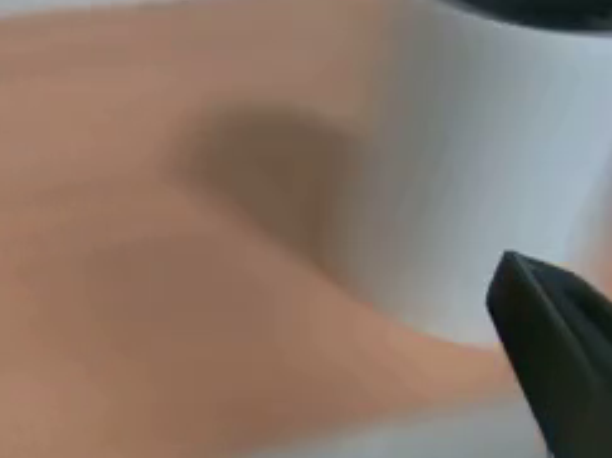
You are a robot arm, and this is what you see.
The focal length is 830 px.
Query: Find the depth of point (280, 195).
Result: around 25in
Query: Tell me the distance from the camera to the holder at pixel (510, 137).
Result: around 18in
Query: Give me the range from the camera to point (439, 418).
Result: around 21in
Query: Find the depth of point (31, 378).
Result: around 18in
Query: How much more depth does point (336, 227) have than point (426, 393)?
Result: around 5in
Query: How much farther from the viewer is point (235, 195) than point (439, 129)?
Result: around 6in
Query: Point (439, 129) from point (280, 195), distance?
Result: around 8in
